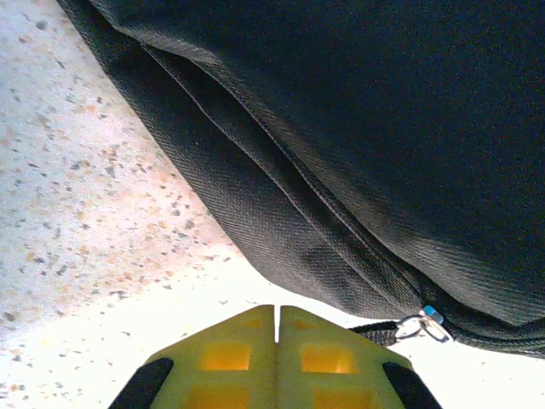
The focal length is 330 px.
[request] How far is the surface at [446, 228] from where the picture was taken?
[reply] 9.5 cm
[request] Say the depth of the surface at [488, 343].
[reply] 9.7 cm
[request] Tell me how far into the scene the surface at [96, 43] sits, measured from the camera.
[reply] 11.6 cm
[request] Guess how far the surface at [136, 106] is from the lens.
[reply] 11.9 cm
